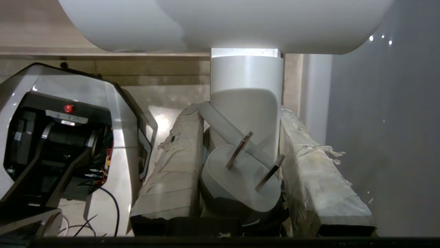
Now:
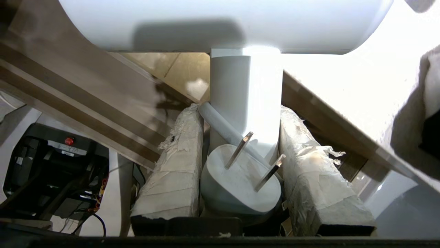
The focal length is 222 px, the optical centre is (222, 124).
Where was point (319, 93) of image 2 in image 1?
out of view
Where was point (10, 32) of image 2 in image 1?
out of view
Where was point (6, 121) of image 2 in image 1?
out of view
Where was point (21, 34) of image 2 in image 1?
out of view
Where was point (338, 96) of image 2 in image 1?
out of view
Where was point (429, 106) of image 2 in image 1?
out of view
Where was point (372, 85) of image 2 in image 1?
out of view
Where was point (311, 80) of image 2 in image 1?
out of view
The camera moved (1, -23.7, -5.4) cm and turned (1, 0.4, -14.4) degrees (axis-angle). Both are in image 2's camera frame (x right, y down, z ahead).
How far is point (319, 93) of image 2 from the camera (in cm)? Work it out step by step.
In image 1: out of view, so can't triangulate
Estimated depth ≈ 23.3 cm
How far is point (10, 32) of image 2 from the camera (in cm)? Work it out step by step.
In image 1: out of view, so can't triangulate
Estimated depth ≈ 62.8 cm
